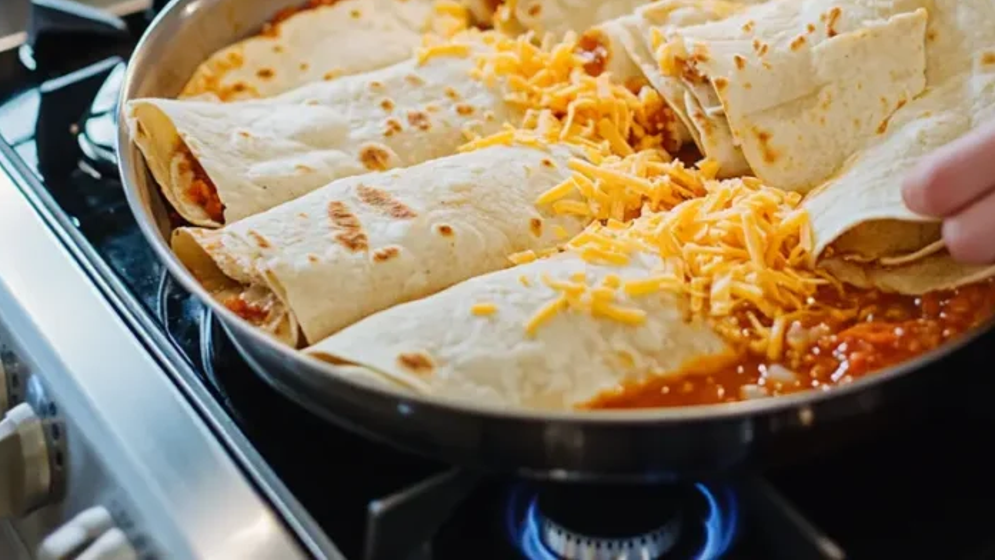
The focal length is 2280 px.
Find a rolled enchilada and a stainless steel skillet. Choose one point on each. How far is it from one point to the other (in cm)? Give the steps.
Rolled enchilada: pixel (847, 100), depth ≈ 79.3 cm
Stainless steel skillet: pixel (470, 422), depth ≈ 66.4 cm
Difference across the image ≈ 15.2 cm
Depth difference = 79.3 - 66.4 = 12.9 cm
Distance = √(difference across the image² + depth difference²) = √(15.2² + 12.9²) = 19.9 cm
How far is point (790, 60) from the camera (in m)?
0.798
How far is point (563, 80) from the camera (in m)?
0.845
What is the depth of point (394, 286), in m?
0.749
